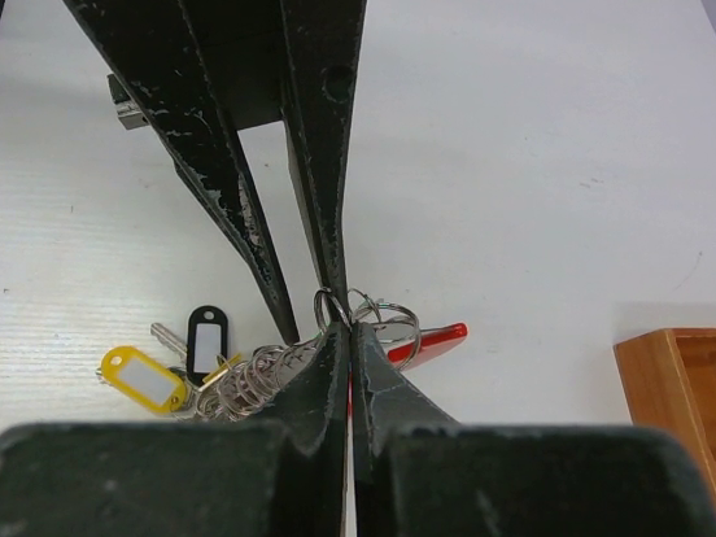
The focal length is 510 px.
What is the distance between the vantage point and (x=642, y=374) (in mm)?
344

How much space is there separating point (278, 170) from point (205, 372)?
0.476 feet

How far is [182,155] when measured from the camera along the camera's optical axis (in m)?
0.12

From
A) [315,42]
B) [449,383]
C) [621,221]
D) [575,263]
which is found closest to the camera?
[315,42]

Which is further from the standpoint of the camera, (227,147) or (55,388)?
(55,388)

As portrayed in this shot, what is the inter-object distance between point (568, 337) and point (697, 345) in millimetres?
93

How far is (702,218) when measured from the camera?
45.6 centimetres

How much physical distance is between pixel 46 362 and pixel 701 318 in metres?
0.47

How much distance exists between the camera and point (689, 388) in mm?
313

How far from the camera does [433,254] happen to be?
0.36 m

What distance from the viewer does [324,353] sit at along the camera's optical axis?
114 mm

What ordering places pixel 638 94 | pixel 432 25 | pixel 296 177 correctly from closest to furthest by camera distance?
pixel 296 177 < pixel 432 25 < pixel 638 94

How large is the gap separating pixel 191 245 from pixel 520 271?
232mm

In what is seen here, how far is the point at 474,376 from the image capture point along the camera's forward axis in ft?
1.08

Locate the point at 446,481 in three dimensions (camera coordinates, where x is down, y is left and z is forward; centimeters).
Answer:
(1.3, -0.6, 3.1)

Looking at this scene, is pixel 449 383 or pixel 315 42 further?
pixel 449 383

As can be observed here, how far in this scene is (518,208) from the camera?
0.40m

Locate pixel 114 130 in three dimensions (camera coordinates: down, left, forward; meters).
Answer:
(-0.089, 0.156, 0.324)

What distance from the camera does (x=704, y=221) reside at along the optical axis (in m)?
0.46

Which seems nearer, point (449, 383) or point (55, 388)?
point (55, 388)

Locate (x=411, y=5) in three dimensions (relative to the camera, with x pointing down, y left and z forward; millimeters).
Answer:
(-235, -48, 454)

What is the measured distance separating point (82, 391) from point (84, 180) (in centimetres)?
12.7

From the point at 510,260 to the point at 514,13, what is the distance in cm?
27.2
